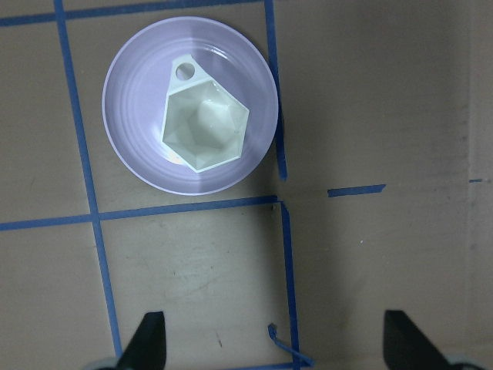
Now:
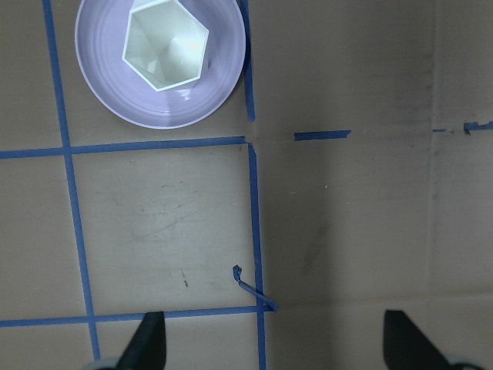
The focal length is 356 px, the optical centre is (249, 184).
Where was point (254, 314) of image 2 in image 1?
[290, 369]
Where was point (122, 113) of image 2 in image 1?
[152, 180]
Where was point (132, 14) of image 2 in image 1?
[169, 96]
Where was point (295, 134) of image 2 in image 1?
[328, 191]
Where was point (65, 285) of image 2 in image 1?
[96, 350]
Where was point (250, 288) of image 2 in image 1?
[286, 346]
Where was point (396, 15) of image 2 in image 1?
[429, 67]
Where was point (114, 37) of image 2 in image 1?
[140, 102]
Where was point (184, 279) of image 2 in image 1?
[218, 339]
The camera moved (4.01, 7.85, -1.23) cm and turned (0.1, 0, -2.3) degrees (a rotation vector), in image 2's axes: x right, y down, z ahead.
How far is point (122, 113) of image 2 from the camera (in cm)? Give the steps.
In image 1: (152, 180)
Lens distortion: small
With the camera's turn undone = (152, 180) rotated by (-0.1, 0, 2.3) degrees = (152, 177)
Disparity in y = 177 - 113 = 64 px
Pixels from centre = 177 - 184 = -7 px
Depth = (focal length × move down - pixels from centre × move ahead) / disparity = (356 × 7.85 - (-7) × (-1.23)) / 64 = (2794.6 - 8.61) / 64 = 2785.99 / 64 = 43.5 cm
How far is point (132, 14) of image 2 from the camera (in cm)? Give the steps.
In image 1: (169, 96)
Lens distortion: small
With the camera's turn undone = (169, 96) rotated by (-0.1, 0, 2.3) degrees = (173, 94)
Disparity in y = 94 - 14 = 80 px
Pixels from centre = 94 - 184 = -90 px
Depth = (focal length × move down - pixels from centre × move ahead) / disparity = (356 × 7.85 - (-90) × (-1.23)) / 80 = (2794.6 - 110.7) / 80 = 2683.9 / 80 = 33.5 cm
